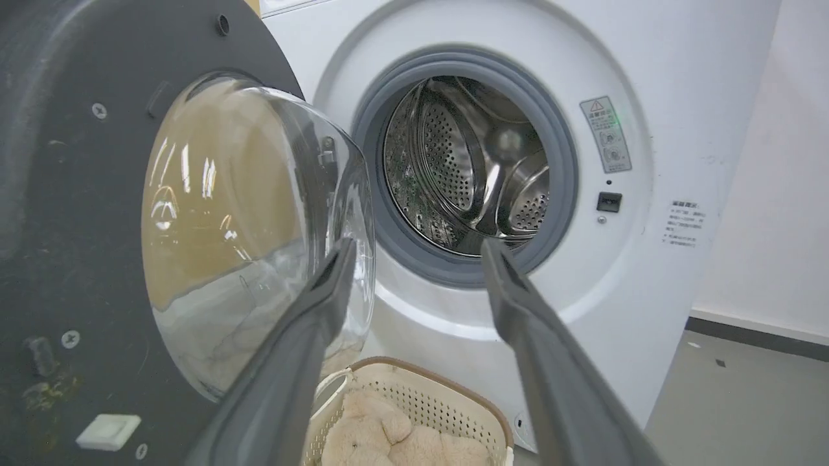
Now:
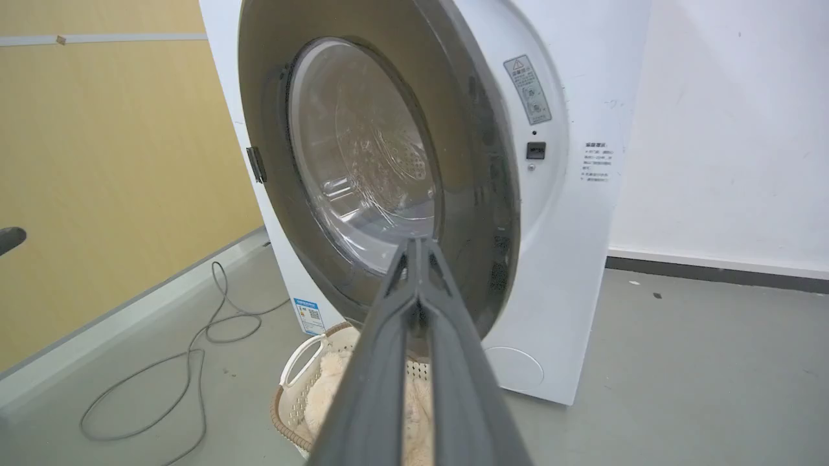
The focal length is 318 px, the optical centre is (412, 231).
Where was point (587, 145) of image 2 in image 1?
[674, 203]
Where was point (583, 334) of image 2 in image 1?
[643, 412]
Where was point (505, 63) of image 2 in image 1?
[581, 104]
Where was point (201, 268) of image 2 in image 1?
[237, 275]
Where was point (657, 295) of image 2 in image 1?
[720, 362]
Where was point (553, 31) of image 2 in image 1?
[645, 73]
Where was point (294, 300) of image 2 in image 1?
hidden
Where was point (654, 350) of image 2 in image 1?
[716, 429]
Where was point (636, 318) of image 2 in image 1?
[695, 387]
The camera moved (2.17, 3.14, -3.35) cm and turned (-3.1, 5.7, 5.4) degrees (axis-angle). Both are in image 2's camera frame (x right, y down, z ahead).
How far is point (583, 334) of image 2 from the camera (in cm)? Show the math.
Match in image 1: (643, 412)
Lens distortion: too large to triangulate
Depth ~ 48.0 cm
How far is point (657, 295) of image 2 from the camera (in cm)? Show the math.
Match in image 1: (720, 362)
Lens distortion: too large to triangulate
Depth ~ 82.0 cm
